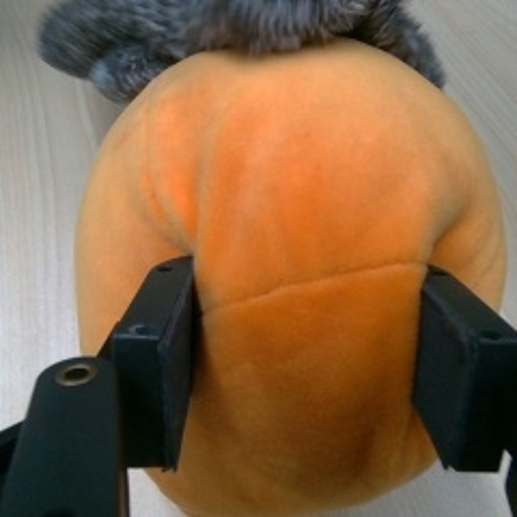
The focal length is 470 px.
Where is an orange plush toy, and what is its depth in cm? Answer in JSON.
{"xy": [291, 166], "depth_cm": 8.1}
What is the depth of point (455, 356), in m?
0.072
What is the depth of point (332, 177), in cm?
8.1
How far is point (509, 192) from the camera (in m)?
0.233
